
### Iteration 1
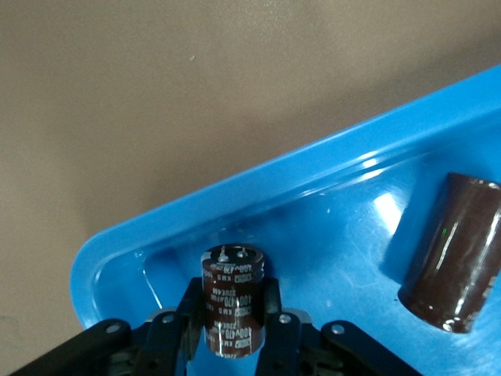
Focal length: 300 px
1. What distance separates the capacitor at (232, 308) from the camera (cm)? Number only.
13.4

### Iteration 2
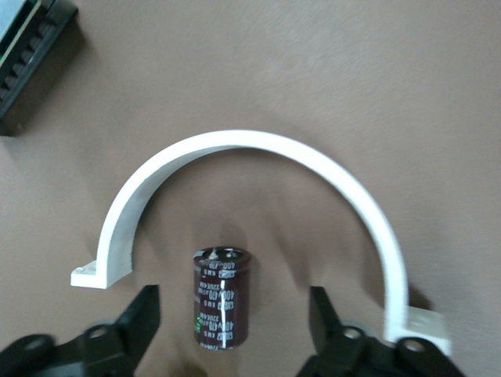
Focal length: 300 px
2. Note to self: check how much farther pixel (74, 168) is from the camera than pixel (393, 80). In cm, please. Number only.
5.2
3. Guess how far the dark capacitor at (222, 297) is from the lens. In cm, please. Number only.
14.7
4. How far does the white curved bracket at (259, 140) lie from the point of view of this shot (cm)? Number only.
14.0

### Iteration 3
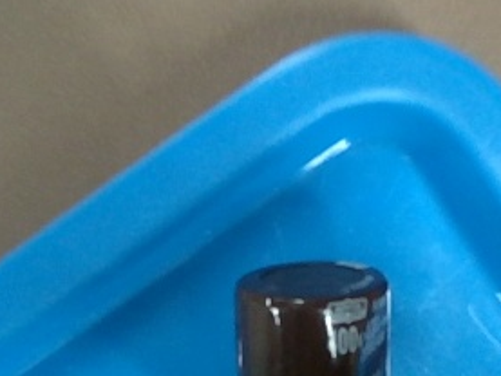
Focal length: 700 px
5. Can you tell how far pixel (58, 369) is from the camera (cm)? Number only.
18.6
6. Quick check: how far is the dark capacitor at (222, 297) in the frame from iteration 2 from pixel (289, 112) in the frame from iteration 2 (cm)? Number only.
9.8

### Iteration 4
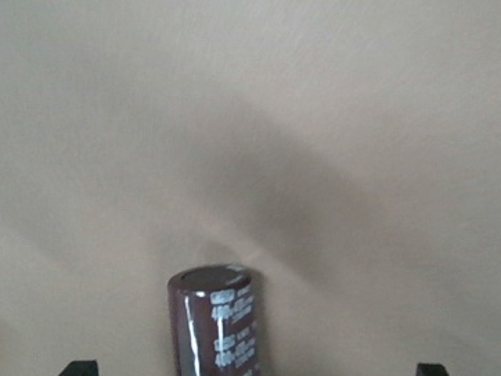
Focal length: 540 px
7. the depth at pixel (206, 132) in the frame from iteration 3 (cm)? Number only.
14.3
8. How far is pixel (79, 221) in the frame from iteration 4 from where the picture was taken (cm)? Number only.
21.3
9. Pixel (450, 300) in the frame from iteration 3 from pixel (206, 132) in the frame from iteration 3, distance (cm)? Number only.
7.8
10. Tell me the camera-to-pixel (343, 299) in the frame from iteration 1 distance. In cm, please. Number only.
15.4
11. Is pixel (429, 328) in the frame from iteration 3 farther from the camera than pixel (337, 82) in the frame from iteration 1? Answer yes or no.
yes
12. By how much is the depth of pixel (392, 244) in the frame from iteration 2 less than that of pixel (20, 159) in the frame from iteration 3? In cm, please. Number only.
4.8
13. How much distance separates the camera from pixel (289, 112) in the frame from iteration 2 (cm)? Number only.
15.5
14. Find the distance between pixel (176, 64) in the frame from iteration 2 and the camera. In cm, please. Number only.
16.8
